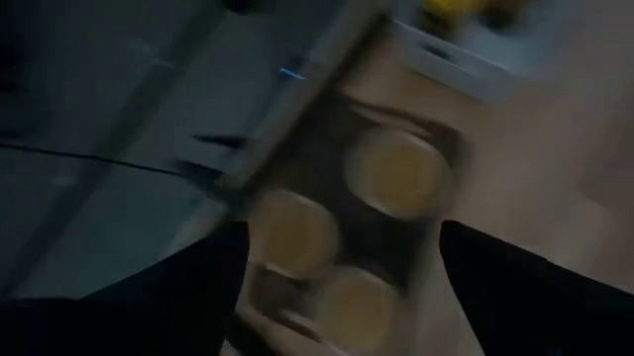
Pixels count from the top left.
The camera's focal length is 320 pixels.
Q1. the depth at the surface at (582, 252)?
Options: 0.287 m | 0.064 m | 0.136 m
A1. 0.287 m

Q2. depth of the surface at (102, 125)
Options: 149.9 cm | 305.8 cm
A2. 149.9 cm

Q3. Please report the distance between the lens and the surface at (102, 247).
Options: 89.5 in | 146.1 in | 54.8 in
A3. 54.8 in

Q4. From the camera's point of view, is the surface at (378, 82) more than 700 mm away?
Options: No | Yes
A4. No

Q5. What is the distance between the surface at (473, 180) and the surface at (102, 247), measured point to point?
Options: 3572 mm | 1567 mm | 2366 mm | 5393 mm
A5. 1567 mm

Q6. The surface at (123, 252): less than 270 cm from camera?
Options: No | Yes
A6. Yes

